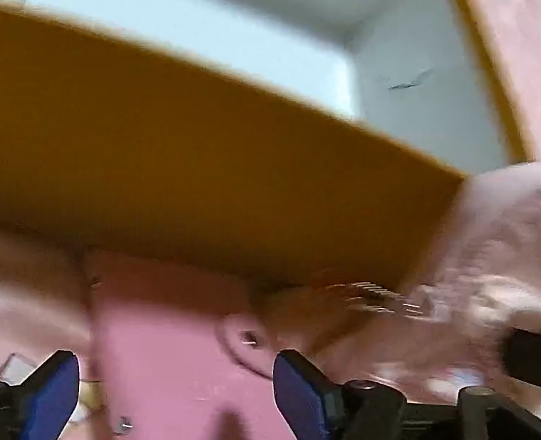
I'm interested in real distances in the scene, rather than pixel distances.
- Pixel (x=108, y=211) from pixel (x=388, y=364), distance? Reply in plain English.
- ~4.9 inches
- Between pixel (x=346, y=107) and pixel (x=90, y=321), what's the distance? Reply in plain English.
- About 9.4 inches.
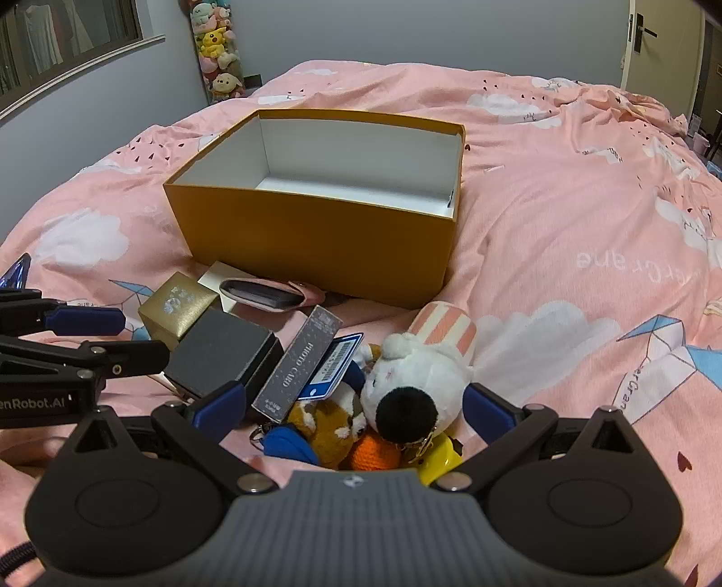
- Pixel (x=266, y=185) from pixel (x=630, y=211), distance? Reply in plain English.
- ~19.5 inches
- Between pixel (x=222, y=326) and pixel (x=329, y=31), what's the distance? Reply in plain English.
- About 83.4 inches.
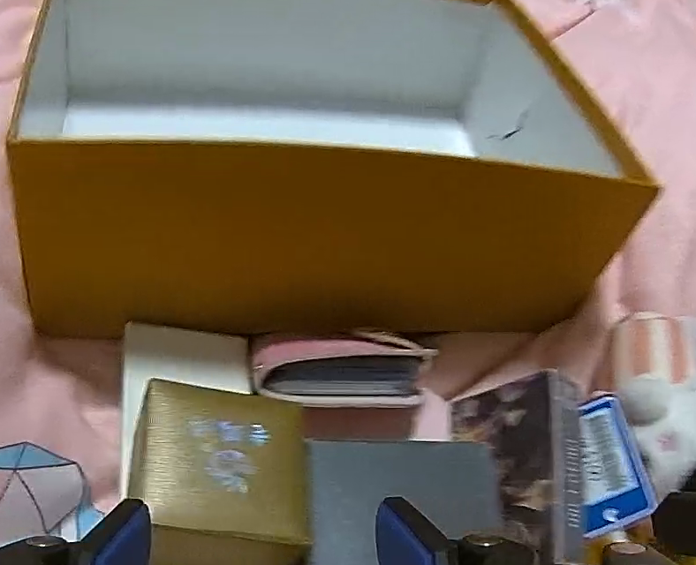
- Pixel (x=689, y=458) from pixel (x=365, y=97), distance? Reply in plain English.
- ~13.8 inches
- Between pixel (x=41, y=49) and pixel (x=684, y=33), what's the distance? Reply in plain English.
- About 30.7 inches.
